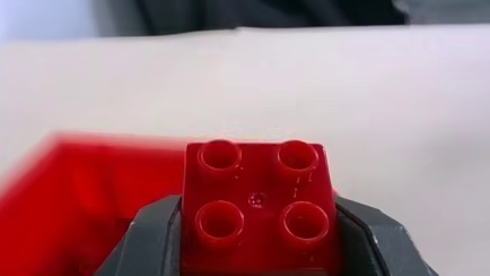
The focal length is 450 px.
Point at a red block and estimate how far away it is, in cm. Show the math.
Pixel: (260, 241)
Edges: (183, 223), (336, 225)
Span in the image = √((336 - 183)² + (225 - 223)²) = 153 px
Real span ≈ 3.1 cm
Distance from the camera = focal length · real span / span in the image = 450 · 3.1 / 153 = 9.1 cm
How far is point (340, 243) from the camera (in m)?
0.087
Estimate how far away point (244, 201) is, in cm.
9.4
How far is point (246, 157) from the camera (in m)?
0.102
